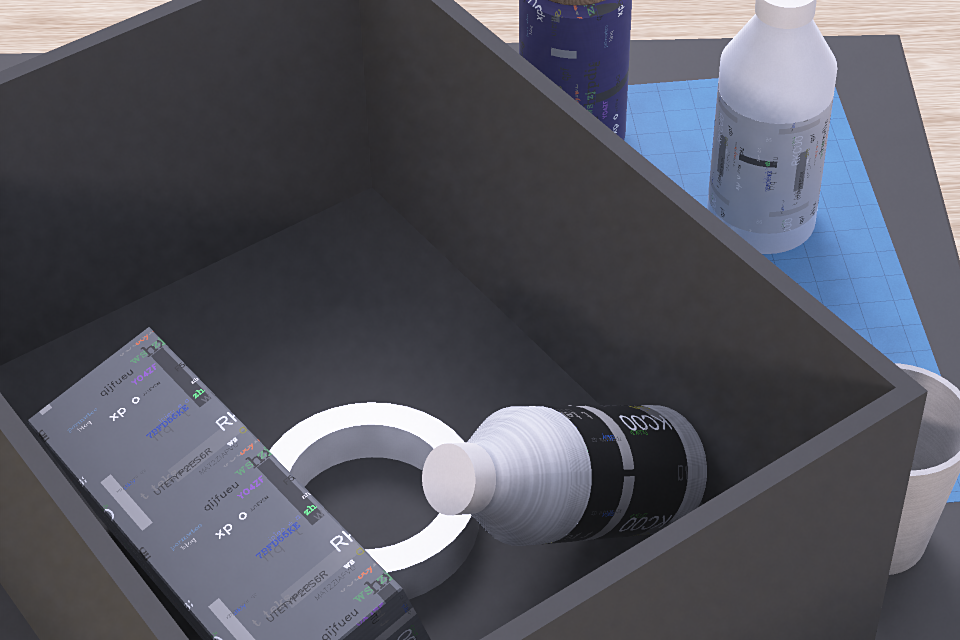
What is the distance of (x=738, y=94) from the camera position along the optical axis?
3.351 ft

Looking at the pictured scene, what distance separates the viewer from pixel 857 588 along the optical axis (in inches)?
33.71

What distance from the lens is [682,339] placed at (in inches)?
35.81

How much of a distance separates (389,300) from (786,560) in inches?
13.02

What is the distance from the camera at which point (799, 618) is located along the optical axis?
0.84m

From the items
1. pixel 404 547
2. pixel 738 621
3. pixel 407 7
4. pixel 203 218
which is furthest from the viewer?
pixel 203 218

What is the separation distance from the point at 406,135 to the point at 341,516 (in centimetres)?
21.6

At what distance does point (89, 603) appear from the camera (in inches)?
30.77

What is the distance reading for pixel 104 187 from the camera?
1004 millimetres

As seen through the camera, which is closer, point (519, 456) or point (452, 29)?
point (519, 456)

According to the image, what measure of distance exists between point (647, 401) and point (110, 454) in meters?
0.26

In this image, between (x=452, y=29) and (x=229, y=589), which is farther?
(x=452, y=29)

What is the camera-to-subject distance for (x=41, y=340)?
3.410 ft

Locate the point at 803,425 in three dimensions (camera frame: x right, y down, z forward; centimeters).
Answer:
(13.7, 4.5, 85.6)

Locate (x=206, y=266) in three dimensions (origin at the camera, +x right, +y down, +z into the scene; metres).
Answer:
(-0.147, -0.029, 1.082)

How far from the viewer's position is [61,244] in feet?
3.31

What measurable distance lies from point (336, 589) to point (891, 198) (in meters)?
0.46

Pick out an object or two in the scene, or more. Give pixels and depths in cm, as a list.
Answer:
- bottle [571, 473]: 85.1 cm
